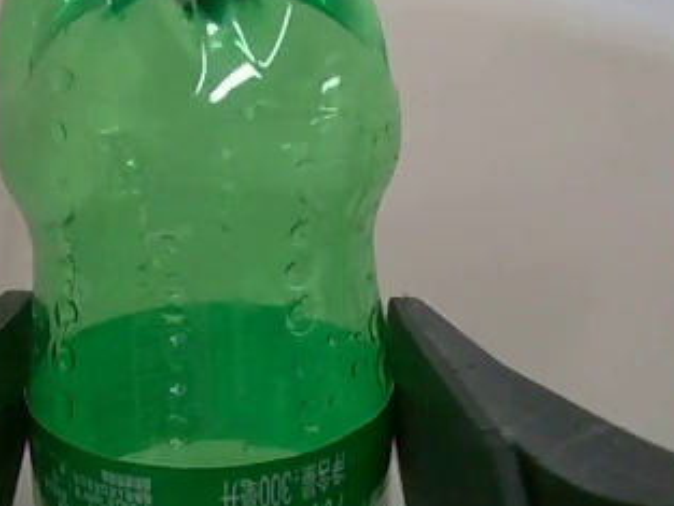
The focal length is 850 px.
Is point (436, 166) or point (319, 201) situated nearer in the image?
point (319, 201)

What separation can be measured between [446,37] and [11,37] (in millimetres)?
442

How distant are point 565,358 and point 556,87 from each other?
6.99 inches

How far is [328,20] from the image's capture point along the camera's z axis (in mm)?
118

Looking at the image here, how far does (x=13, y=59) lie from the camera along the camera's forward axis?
11.6 centimetres

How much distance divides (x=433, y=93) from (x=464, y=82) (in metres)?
0.020

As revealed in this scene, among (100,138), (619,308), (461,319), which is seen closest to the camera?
(100,138)

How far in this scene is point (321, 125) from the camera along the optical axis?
11.6cm

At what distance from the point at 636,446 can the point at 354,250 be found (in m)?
0.049

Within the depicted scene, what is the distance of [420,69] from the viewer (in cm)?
54.2

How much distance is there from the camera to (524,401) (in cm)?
9.9

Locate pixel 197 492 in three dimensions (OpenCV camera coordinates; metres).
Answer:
(-0.019, 0.032, 0.112)

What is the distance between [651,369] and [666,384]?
0.043 ft

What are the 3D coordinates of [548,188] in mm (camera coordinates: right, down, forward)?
(130, -41, 541)

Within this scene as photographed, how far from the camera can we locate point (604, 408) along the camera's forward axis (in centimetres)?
57.7

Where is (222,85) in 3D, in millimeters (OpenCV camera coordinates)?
(-16, -23, 113)

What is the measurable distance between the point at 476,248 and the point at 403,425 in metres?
0.441

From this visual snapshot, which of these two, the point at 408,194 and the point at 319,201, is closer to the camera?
the point at 319,201

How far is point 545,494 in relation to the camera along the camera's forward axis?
7.4cm

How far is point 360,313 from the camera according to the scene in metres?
0.125

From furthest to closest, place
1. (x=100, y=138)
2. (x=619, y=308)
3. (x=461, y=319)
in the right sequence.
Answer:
1. (x=461, y=319)
2. (x=619, y=308)
3. (x=100, y=138)

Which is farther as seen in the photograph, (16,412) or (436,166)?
(436,166)

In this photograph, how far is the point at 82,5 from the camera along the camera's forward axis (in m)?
0.111
